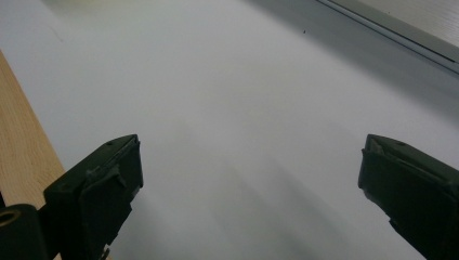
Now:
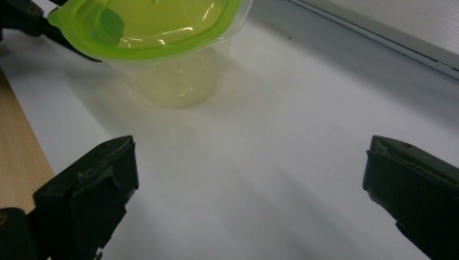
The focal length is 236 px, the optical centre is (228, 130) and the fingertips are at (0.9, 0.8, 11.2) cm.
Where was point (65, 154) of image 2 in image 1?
[72, 146]
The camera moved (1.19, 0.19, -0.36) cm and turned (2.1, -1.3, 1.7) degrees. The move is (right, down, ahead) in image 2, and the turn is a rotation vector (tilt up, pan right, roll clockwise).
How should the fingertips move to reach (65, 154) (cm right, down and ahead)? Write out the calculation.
In image 1: (72, 146)
Lens distortion: small
With the camera's turn undone = (72, 146) rotated by (-2.1, 1.3, -1.7) degrees = (80, 159)
Disparity in x = 80 − 65 = 15 px
Pixels from centre = 80 − 228 = -148 px
Depth = (focal length × move right − pixels from centre × move ahead) / disparity = (236 × 1.19 − (-148) × (-0.36)) / 15 = (280.84 − 53.28) / 15 = 227.56 / 15 = 15.2 cm
Right of the camera = (x − centre x) × depth / focal length = (65 − 228) × 15.2 / 236 = -10.5 cm
Down from the camera = (y − centre y) × depth / focal length = (154 − 130) × 15.2 / 236 = 1.5 cm
From the fingertips = (right, down, depth) − fingertips = (-10.5, 1.5, 15.2) − (0.9, 0.8, 11.2) = (-11.4, 0.7, 4.0) cm
Between the fingers? no
